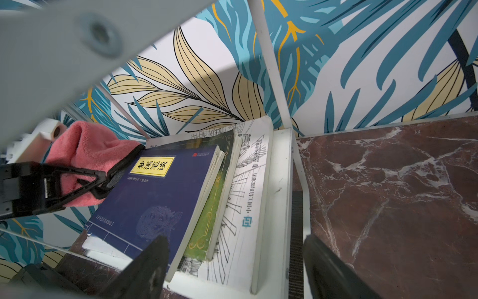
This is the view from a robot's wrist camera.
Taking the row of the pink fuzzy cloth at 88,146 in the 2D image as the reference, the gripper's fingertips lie below it.
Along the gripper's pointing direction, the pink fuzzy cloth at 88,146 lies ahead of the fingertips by 18.2 centimeters.
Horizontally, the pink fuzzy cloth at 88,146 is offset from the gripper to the left.
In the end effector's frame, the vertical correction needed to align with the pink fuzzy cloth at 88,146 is 3.5 centimeters down.
